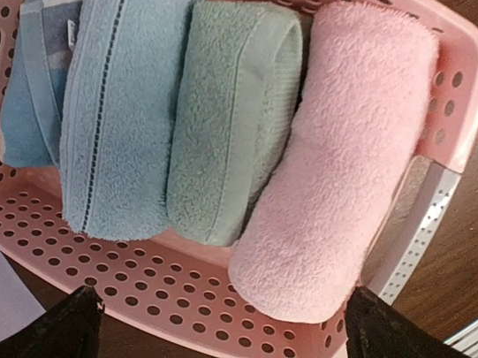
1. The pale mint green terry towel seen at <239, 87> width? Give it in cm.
~5.8 cm
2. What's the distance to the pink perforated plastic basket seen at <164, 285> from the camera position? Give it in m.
~0.185 m
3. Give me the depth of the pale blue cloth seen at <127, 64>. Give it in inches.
~5.4 in
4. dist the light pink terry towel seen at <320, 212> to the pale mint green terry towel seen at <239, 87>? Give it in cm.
~6.6 cm
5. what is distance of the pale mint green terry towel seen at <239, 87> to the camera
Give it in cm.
~12.9 cm
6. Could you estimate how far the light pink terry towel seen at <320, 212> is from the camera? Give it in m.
~0.124 m
